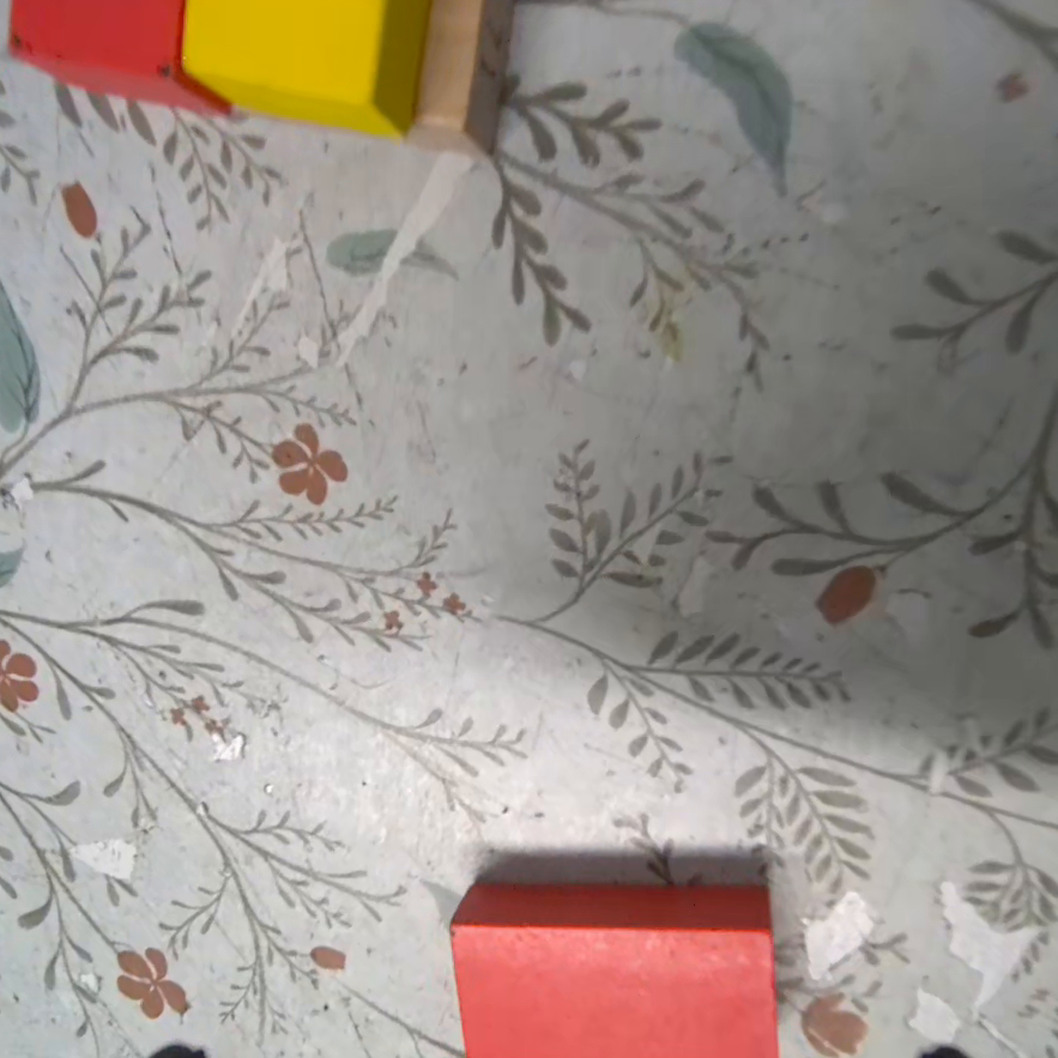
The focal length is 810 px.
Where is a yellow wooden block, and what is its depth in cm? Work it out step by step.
Pixel: (302, 42)
Endpoints: (183, 34), (424, 34)
Span in the image = 424 - 183 = 241 px
True span ~ 3.4 cm
Distance = focal length * true span / span in the image = 810 * 3.4 / 241 = 11.4 cm
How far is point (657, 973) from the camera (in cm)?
14.7
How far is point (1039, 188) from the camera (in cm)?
12.2
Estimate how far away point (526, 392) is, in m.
0.14
